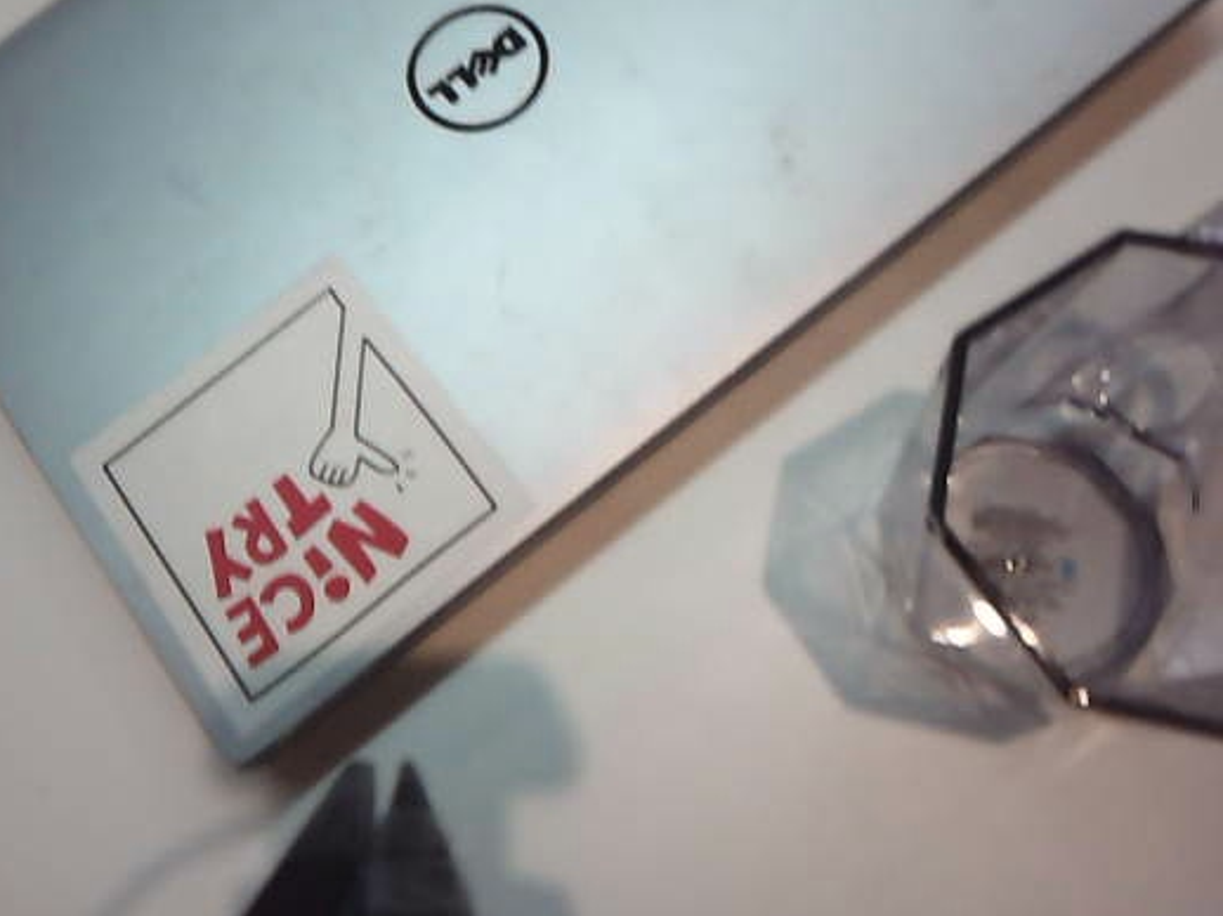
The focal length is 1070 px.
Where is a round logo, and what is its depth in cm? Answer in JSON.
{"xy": [480, 62], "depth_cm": 29.9}
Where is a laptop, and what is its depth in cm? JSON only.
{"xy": [463, 135], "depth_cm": 29.3}
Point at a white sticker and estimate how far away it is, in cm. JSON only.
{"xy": [308, 475], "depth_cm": 27.3}
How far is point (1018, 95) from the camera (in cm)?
26.9
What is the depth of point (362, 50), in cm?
30.7
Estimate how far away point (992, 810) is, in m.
0.242
